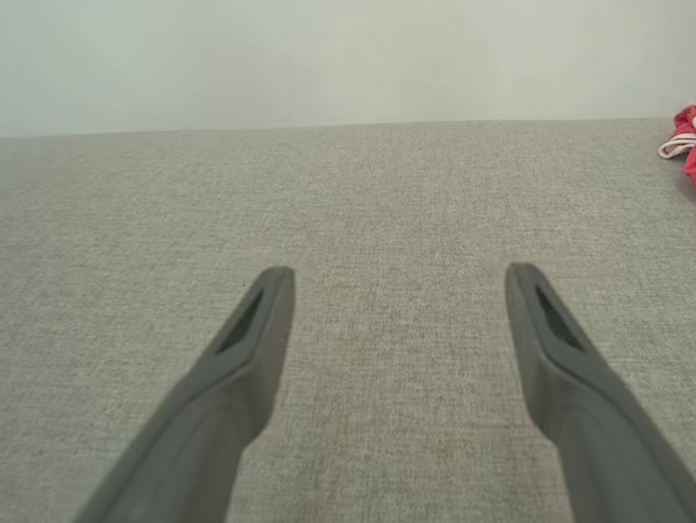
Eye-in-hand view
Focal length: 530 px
the spot at pixel (316,387) vs the spot at pixel (190,252) farther = spot at pixel (190,252)
farther one between the spot at pixel (626,72) and the spot at pixel (295,447) = spot at pixel (626,72)
Euclidean distance the spot at pixel (295,447) to the spot at pixel (33,436) (metres) = 0.08
